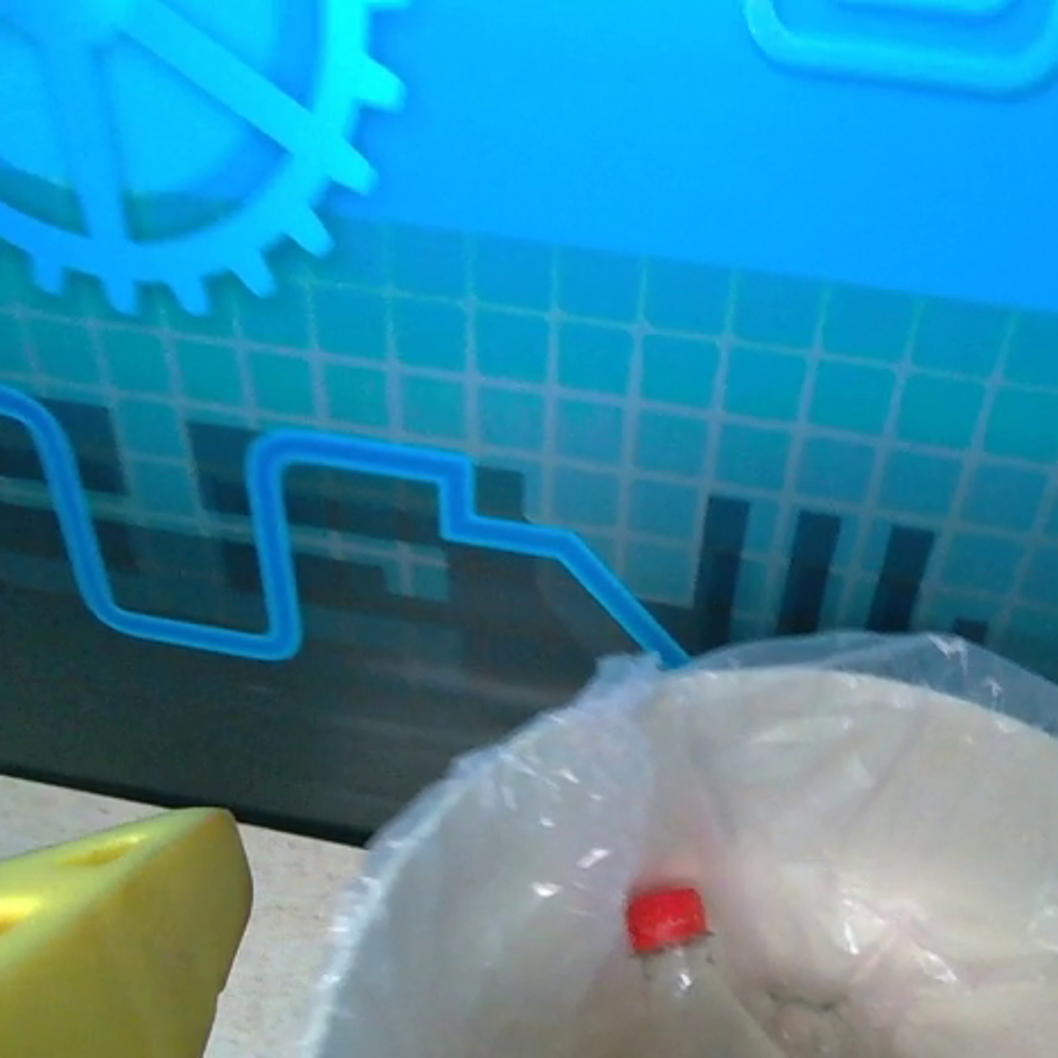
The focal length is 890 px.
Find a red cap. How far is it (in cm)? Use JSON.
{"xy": [665, 916], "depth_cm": 32.7}
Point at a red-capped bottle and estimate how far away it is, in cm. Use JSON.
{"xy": [695, 1013], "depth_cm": 32.5}
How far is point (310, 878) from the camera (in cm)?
55.0
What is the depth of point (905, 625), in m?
0.432
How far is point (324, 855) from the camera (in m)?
0.563
